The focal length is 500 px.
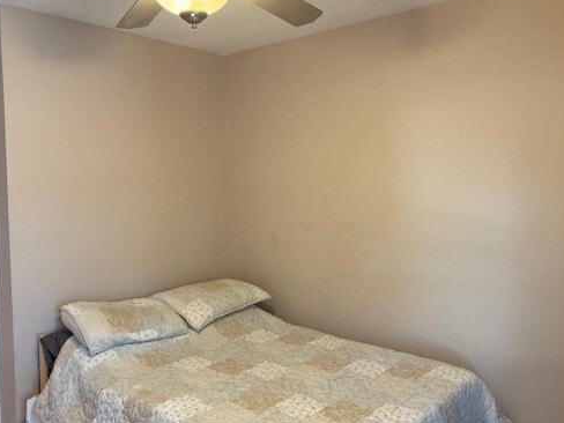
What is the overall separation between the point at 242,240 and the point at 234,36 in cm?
141

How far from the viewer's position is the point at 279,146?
3.34 meters

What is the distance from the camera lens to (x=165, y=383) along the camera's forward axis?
7.20ft

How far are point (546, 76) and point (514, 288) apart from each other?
1.01 metres

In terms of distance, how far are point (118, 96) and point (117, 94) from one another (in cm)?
1

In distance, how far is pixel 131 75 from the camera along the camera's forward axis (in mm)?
3041

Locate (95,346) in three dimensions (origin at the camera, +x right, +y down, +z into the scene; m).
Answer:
(-0.90, 0.65, 2.40)

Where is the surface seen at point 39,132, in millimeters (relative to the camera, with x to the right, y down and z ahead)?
(-1292, -423, 2647)

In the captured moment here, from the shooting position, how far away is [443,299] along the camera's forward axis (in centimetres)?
266

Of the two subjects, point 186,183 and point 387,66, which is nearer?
point 387,66

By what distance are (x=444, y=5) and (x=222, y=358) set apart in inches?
84.2

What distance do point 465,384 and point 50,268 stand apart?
7.11ft

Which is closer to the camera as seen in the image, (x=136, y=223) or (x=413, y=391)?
(x=413, y=391)

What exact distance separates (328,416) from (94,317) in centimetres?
131

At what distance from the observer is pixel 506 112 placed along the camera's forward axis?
241 centimetres

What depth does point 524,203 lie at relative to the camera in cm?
238

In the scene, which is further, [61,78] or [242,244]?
[242,244]

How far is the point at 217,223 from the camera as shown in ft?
11.9

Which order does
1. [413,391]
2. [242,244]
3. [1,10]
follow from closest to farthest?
[413,391] → [1,10] → [242,244]

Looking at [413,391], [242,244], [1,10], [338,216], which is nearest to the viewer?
[413,391]

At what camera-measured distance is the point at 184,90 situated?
336cm

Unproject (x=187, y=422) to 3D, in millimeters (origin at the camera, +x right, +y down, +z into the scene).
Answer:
(-352, 788, 1874)

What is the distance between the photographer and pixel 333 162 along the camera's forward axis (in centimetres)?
306
